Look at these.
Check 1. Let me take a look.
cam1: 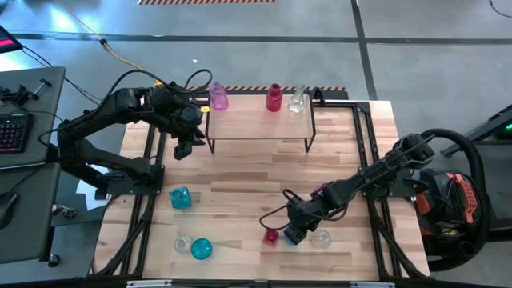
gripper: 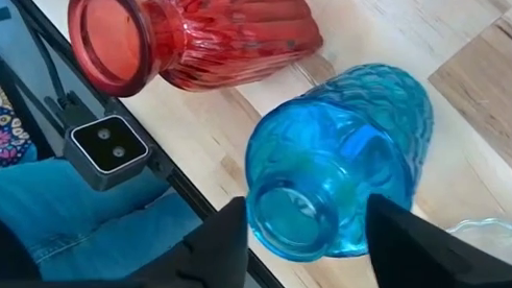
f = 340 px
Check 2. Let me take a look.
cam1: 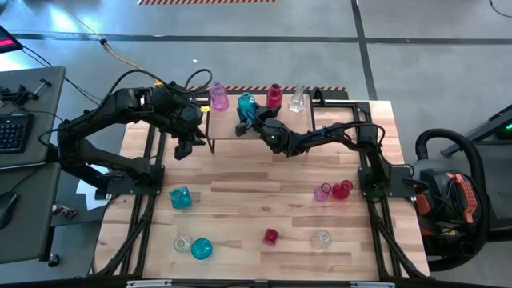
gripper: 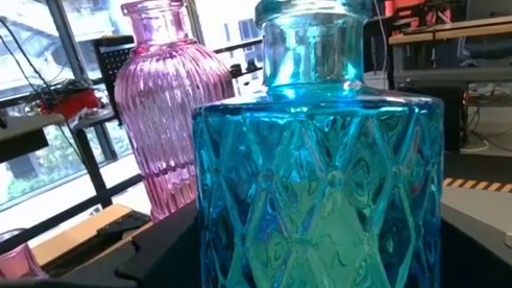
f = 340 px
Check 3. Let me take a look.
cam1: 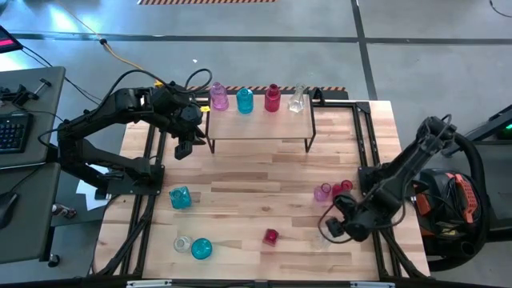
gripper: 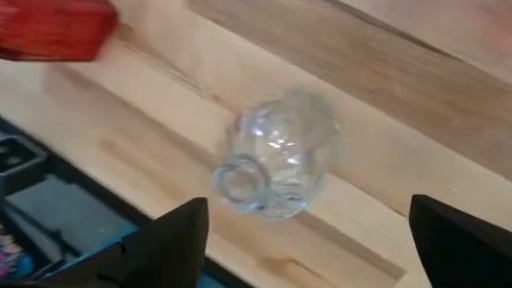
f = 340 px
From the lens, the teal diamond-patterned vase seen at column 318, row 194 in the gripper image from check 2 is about seven centimetres away.
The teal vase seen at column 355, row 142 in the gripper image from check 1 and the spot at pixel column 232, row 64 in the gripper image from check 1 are six centimetres apart.
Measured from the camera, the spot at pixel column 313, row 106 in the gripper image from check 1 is eleven centimetres away.
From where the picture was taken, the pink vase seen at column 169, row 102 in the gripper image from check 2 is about seventeen centimetres away.
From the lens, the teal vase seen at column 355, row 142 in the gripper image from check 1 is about ten centimetres away.
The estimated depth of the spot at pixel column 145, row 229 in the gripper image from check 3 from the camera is eight centimetres.
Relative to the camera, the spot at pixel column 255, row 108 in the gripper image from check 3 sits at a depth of twenty-three centimetres.
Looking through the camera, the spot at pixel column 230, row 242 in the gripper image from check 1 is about eight centimetres away.
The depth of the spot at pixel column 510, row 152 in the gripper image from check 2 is two hundred sixteen centimetres.
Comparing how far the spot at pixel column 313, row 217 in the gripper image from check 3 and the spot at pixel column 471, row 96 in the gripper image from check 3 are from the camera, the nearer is the spot at pixel column 471, row 96 in the gripper image from check 3.
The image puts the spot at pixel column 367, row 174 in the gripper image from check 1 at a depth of ten centimetres.
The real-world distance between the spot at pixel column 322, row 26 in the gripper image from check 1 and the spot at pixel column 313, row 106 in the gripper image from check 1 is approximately nine centimetres.
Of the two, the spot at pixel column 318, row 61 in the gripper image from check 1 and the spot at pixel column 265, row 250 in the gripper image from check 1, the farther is the spot at pixel column 265, row 250 in the gripper image from check 1.
